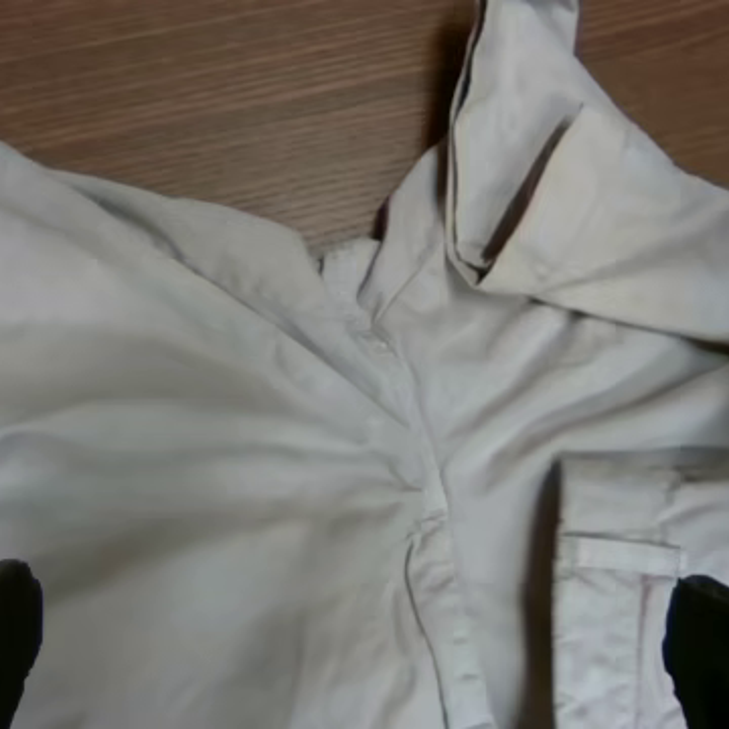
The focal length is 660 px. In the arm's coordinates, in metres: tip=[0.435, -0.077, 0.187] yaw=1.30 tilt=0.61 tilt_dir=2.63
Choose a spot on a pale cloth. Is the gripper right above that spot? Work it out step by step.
Pale cloth: pixel (308, 466)
Where the gripper would land: (278, 503)
Gap right in the image: about 0.012 m
Gap up in the image: about 0.016 m
Image right, in the arm's axes = (cos(yaw), sin(yaw)) = (cos(1.30), sin(1.30)) = (0.267, 0.964)
Image up, in the arm's axes = (-sin(yaw), cos(yaw)) = (-0.964, 0.267)
Move = gap right * image right + gap up * image up = 0.012 * (0.267, 0.964) + 0.016 * (-0.964, 0.267) = (-0.012, 0.016) m
Target = tip + move = (0.435, -0.077) + (-0.012, 0.016) = (0.423, -0.061) m
Distance to move = sqrt((-0.012)^2 + 0.016^2) = 0.02000 m
Lined up (within 0.02 m)? 0.02000 >= 0.02, so no
